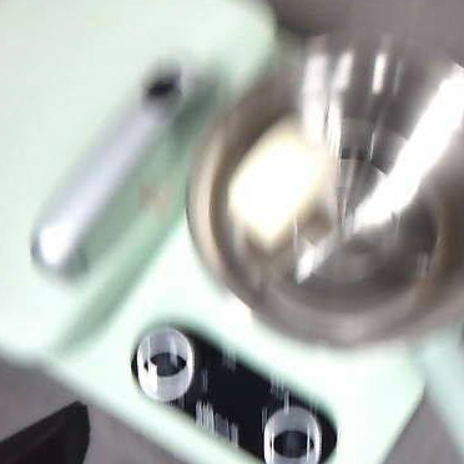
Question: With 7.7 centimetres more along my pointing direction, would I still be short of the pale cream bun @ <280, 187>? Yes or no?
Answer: Yes.

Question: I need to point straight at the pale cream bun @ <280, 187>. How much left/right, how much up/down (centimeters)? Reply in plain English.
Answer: Move the gripper 0.8 centimetres to the left and 1.6 centimetres up.

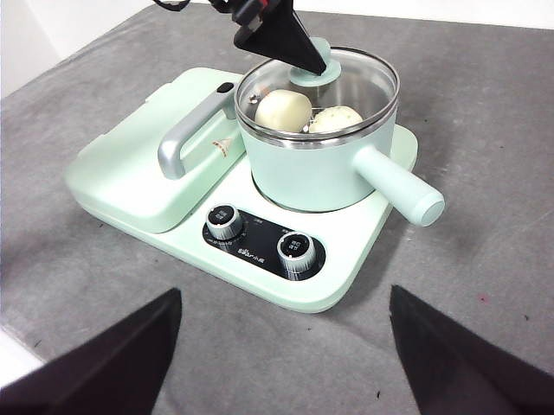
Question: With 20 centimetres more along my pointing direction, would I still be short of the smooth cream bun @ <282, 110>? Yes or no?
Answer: Yes.

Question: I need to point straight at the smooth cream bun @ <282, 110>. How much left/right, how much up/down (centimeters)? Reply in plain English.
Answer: Move the gripper 0.2 centimetres to the left and 1.9 centimetres up.

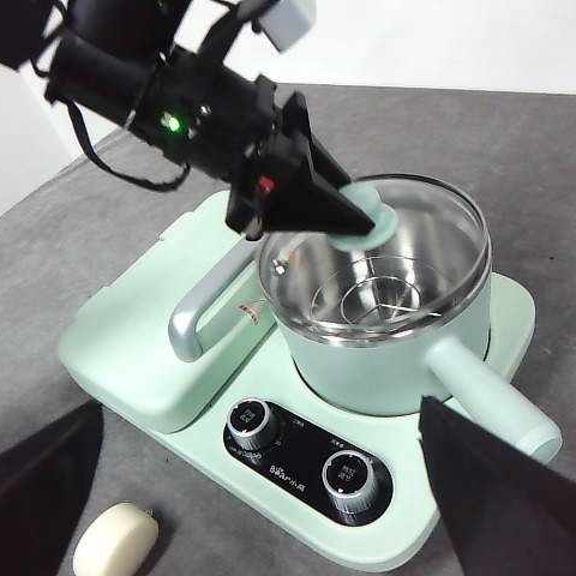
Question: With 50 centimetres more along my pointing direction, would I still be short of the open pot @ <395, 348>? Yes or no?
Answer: No.

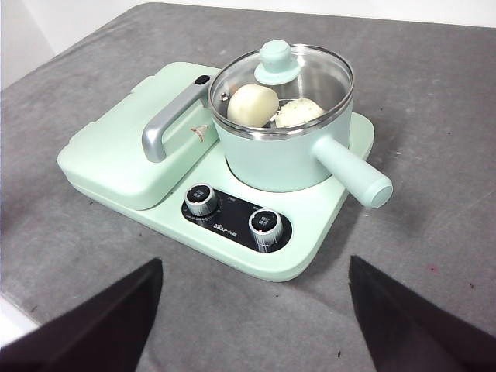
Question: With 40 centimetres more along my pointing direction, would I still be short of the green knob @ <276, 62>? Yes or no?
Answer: No.

